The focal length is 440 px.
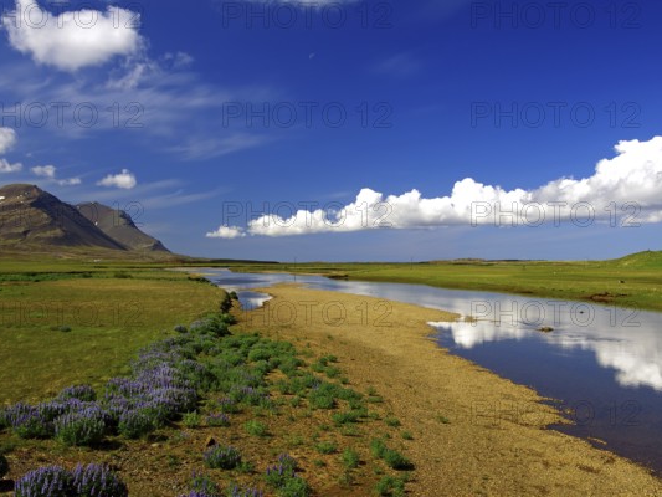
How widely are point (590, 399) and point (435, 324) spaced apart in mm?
23689

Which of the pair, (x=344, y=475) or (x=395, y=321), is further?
(x=395, y=321)

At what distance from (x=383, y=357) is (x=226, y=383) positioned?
1321cm

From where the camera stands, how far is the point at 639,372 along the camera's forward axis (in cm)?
2482

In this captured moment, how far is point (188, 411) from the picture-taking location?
1479 cm

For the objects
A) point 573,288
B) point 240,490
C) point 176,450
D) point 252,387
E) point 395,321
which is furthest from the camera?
point 573,288

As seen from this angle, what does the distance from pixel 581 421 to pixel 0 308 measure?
152 ft

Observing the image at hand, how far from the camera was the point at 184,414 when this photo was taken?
570 inches

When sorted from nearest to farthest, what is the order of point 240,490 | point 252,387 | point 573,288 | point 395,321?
point 240,490, point 252,387, point 395,321, point 573,288

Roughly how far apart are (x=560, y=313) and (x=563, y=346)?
21.7 metres

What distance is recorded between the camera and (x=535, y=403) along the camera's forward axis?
19.7 m

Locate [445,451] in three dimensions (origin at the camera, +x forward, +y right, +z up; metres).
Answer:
(13.94, 3.62, -6.44)

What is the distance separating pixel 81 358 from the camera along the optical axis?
71.8 feet

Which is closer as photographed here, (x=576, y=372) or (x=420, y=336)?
(x=576, y=372)

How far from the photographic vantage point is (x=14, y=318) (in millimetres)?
34897

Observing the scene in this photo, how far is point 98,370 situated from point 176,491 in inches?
478

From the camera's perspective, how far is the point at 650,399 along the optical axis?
19984mm

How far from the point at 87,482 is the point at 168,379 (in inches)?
351

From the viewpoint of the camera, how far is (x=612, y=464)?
534 inches

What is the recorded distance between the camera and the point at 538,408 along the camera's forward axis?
62.2 ft

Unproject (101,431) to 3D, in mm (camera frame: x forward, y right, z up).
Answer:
(11647, -5926, -4744)

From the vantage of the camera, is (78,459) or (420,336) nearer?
(78,459)

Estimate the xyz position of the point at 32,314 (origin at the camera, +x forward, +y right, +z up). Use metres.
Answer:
(37.50, -24.64, -5.54)
